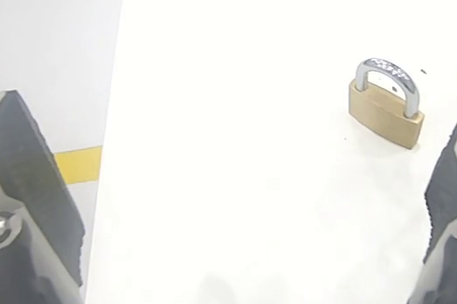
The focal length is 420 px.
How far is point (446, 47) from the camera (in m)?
0.28
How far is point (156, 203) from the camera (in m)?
0.26
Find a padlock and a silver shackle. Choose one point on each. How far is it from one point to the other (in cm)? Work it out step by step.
Padlock: pixel (389, 115), depth ≈ 23.3 cm
Silver shackle: pixel (368, 67), depth ≈ 21.6 cm
Gap in the image plane ≈ 3.0 cm
Depth gap = 23.3 − 21.6 = 1.7 cm
Straight-line distance = √(gap in the image plane² + depth gap²) = √(3.0² + 1.7²) = 3.4 cm
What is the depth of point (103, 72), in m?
1.25
